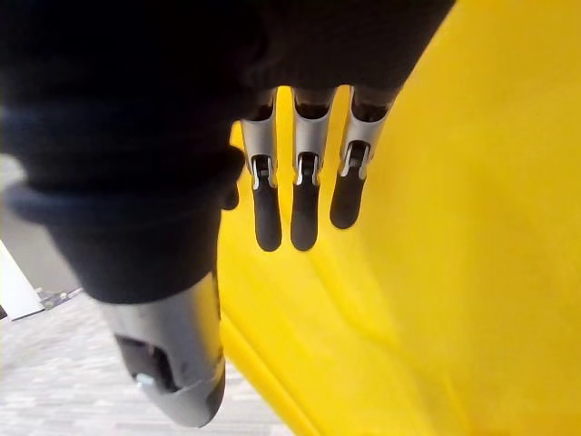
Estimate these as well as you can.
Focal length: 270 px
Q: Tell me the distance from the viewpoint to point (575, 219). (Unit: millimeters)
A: approximately 120 millimetres
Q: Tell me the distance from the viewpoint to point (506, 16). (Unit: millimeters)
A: approximately 109 millimetres
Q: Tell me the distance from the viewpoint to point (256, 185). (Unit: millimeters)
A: approximately 107 millimetres
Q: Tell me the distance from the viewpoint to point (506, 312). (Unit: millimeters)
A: approximately 145 millimetres
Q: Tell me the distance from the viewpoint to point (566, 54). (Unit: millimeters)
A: approximately 107 millimetres
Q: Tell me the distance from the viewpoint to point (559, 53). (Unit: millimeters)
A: approximately 108 millimetres
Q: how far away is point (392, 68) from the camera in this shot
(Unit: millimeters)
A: approximately 60 millimetres
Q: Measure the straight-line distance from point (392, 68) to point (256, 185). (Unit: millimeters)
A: approximately 61 millimetres
